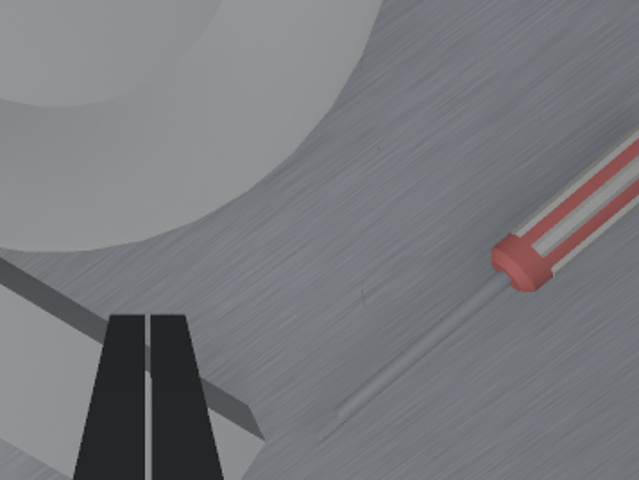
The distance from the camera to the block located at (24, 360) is 234 mm.
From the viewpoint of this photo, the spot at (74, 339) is 237 mm away.
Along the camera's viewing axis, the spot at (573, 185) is 286 mm out.
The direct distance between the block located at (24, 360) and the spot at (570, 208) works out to 172 mm.
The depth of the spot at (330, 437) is 294 mm.
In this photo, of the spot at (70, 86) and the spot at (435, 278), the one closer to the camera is the spot at (70, 86).
